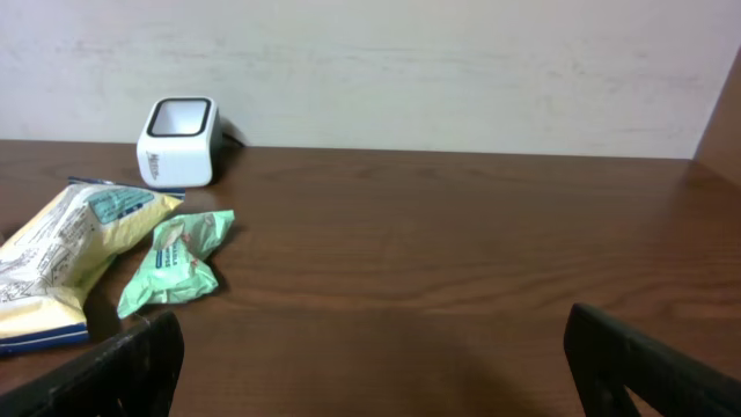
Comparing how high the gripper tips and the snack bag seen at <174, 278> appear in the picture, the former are lower.
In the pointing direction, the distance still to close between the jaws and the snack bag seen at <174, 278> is 17.8 centimetres.
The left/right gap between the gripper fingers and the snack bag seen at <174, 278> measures 15.7 centimetres left.
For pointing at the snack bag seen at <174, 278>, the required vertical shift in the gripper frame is down.
